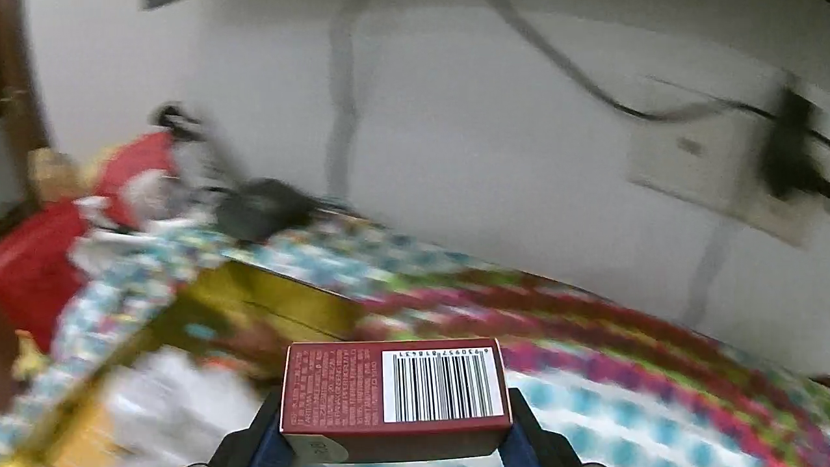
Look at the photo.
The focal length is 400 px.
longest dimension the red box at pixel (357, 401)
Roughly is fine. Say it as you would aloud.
Six centimetres.
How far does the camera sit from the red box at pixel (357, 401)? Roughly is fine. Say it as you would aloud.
Ten centimetres.
